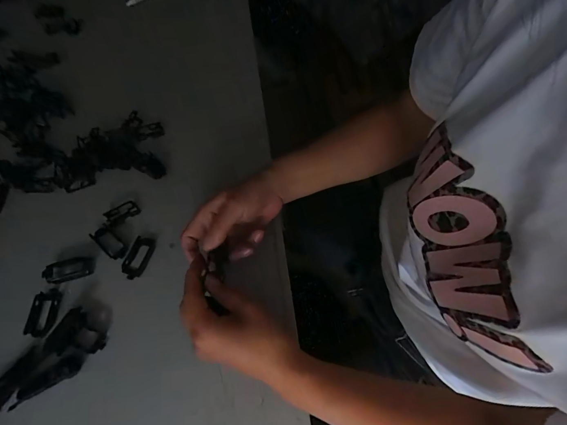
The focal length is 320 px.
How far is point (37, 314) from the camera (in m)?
0.342
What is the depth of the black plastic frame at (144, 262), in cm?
37.8
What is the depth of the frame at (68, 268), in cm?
36.9
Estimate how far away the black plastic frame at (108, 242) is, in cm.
38.6
